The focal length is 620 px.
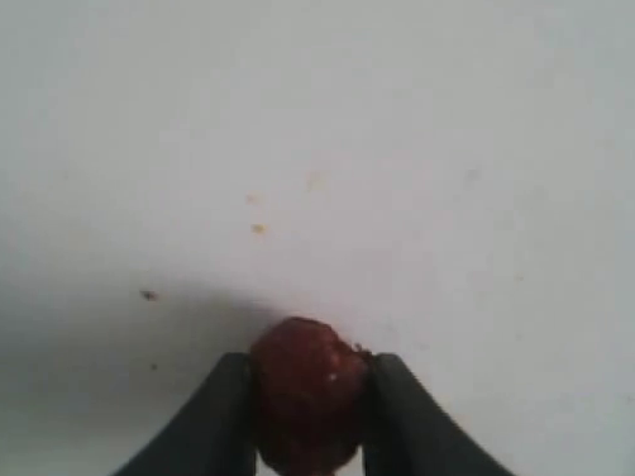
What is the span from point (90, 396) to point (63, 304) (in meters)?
0.022

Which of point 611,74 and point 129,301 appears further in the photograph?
point 129,301

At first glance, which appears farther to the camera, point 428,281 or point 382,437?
point 428,281

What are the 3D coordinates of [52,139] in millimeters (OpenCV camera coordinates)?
(-58, -21, 136)

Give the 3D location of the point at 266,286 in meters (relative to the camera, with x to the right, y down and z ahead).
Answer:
(-0.011, 0.011, 0.138)

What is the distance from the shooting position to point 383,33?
12.4cm

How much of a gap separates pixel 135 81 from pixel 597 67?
0.305 feet

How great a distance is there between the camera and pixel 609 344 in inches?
5.24

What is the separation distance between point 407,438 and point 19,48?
11.2cm

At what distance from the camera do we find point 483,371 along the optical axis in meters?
0.137

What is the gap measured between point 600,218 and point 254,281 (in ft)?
0.240

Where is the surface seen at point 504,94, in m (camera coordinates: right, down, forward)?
(0.037, -0.029, 0.124)

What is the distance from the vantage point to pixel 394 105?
0.127m

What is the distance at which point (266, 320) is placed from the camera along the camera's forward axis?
139 millimetres

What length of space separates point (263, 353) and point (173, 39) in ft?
0.221

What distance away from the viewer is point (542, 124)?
125 mm

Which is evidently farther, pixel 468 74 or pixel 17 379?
pixel 17 379

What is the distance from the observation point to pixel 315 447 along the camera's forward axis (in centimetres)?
10.4

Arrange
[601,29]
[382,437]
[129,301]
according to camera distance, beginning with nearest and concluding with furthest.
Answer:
[382,437] → [601,29] → [129,301]

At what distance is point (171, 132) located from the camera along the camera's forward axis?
5.25 inches

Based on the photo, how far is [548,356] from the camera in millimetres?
135

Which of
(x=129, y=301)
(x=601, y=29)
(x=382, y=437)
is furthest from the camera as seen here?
(x=129, y=301)

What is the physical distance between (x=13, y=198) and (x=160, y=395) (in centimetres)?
5.5
